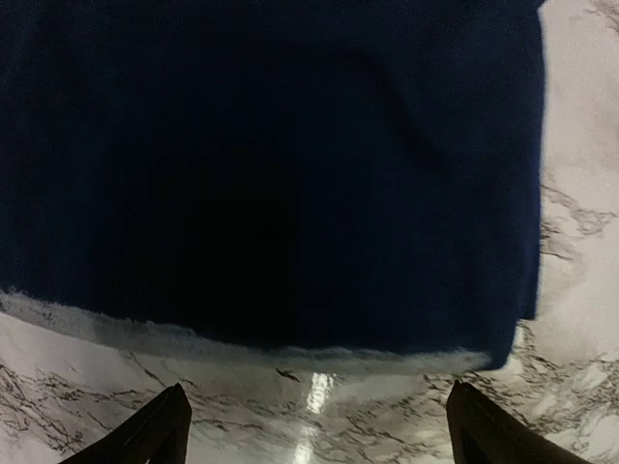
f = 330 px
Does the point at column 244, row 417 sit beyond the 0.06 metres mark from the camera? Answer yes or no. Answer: yes
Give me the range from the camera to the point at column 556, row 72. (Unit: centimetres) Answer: The point at column 556, row 72 sits about 10.5 centimetres away.
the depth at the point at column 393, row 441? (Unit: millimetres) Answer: The camera is 124 millimetres from the point at column 393, row 441.
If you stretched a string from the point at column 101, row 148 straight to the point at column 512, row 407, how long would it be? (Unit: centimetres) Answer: It comes to 21.3 centimetres.
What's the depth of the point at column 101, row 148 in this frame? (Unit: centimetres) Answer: 9.7 centimetres, roughly.
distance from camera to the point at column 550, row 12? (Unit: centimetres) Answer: The point at column 550, row 12 sits about 10.1 centimetres away.
